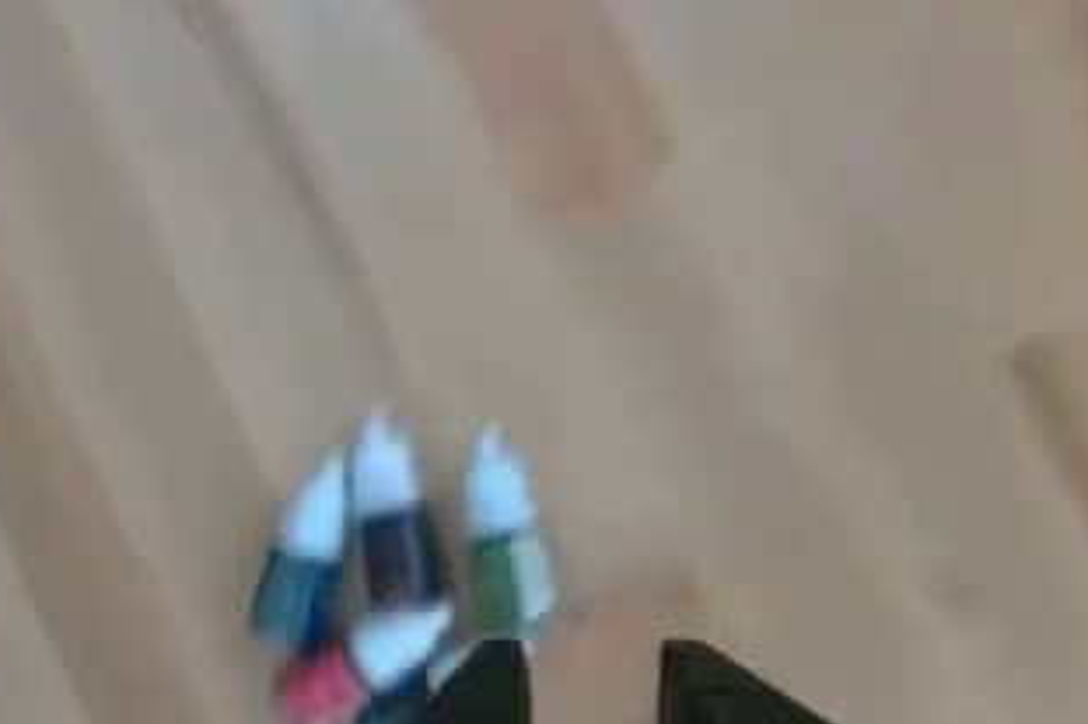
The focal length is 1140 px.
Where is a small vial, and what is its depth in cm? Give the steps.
Location: (295, 589)
Edge pixels: (285, 648), (322, 463)
Span in pixels = √((322 - 285)² + (648 - 463)²) = 189 px
True span ≈ 4.7 cm
Depth = focal length · true span / span in pixels = 1140 · 4.7 / 189 = 28.3 cm
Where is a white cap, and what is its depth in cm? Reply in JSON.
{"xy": [498, 494], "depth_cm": 27.6}
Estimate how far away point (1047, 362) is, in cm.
26.8
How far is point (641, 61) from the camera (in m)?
0.289
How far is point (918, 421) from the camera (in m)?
0.273
